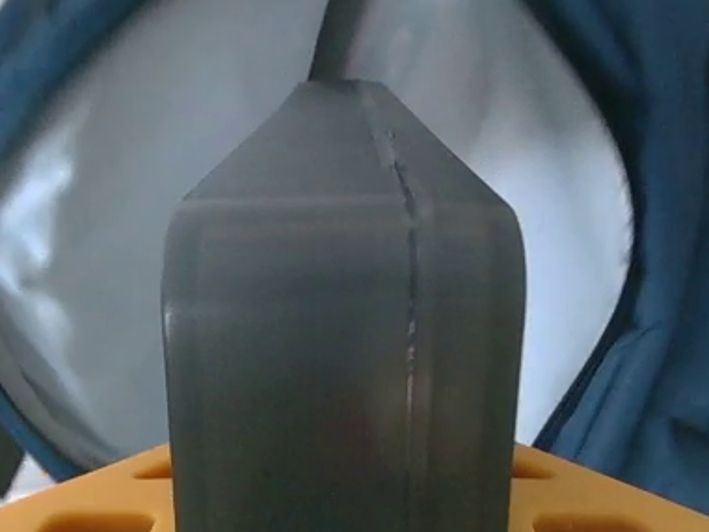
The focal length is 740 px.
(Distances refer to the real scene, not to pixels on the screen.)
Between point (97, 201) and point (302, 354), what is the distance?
0.586ft

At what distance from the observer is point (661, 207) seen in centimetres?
23.8

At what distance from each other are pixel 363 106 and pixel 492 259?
0.184ft

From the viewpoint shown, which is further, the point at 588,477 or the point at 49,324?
the point at 49,324

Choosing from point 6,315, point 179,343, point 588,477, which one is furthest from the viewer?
point 6,315

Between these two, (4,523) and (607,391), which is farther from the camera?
(607,391)

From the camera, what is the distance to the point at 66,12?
0.626 ft

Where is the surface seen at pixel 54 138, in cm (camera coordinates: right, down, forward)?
(-8.5, -3.6, 20.3)

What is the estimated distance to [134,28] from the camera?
0.673 feet

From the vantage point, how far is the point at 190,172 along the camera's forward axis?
232 millimetres

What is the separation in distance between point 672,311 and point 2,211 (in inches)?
8.13

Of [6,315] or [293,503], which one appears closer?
[293,503]

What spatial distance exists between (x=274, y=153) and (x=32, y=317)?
177 mm

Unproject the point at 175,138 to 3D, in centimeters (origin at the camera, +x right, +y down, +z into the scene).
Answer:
(-5.6, -4.0, 22.7)

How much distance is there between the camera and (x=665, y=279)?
0.236 meters

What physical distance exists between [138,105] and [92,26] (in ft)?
0.093

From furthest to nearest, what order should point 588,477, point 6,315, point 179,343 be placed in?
1. point 6,315
2. point 588,477
3. point 179,343

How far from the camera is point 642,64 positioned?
24.0 cm

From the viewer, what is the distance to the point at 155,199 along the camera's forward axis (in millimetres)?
229

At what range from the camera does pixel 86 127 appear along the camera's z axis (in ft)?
0.679

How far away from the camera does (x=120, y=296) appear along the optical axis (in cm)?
23.4

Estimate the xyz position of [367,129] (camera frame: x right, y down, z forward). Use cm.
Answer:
(0.2, -1.7, 8.9)

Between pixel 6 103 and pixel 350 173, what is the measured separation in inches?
6.33
